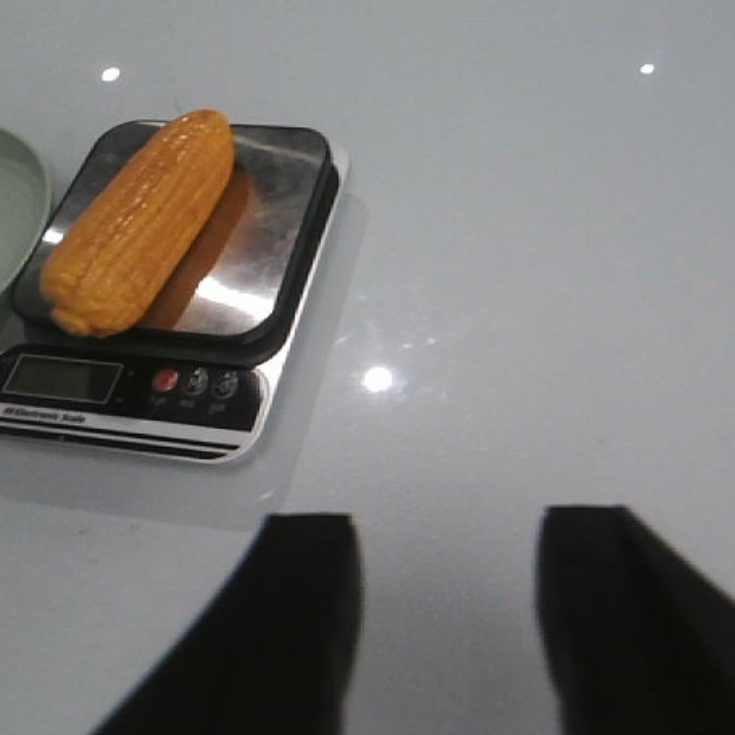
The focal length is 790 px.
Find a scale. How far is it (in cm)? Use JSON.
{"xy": [179, 387], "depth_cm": 36.0}
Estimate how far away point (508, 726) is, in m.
0.292
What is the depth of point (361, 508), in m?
0.345
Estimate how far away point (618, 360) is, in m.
0.373
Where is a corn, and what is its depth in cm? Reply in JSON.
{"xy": [103, 274], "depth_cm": 33.7}
